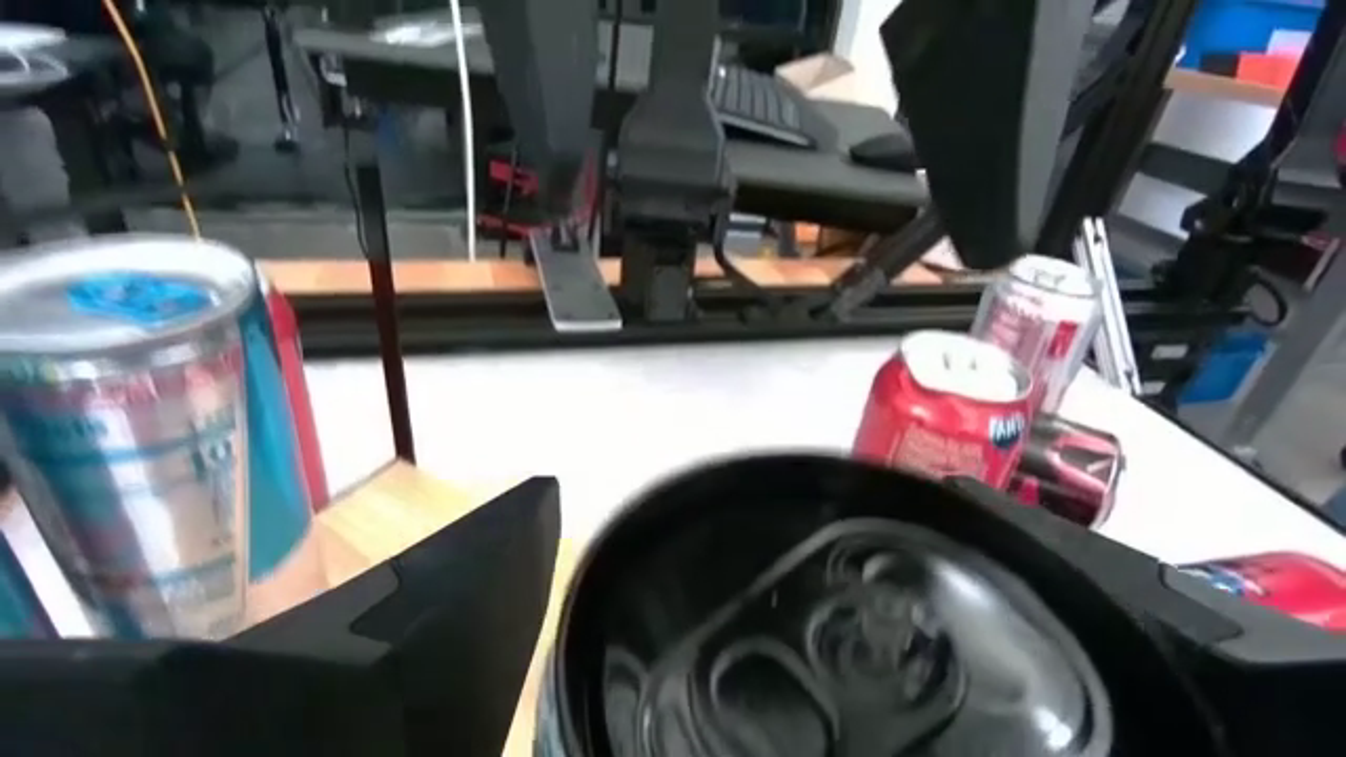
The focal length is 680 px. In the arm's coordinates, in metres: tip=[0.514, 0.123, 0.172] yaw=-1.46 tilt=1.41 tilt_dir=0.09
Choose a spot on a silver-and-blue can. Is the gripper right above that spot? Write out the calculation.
Silver-and-blue can: pixel (148, 430)
Spot straight below the gripper: below the image
Offset right in the image ≈ -0.114 m
Offset up in the image ≈ 0.025 m
Image right, in the arm's axes = (cos(yaw), sin(yaw)) = (cos(-1.46), sin(-1.46)) = (0.111, -0.994)
Image up, in the arm's axes = (-sin(yaw), cos(yaw)) = (0.994, 0.111)
Move = offset right * image right + offset up * image up = -0.114 * (0.111, -0.994) + 0.025 * (0.994, 0.111) = (0.012, 0.116) m
Target = tip + move = (0.514, 0.123) + (0.012, 0.116) = (0.526, 0.239) m
Length of the move = sqrt(0.012^2 + 0.116^2) = 0.117 m
Lined up (within 0.02 m)? 0.117 >= 0.02, so no
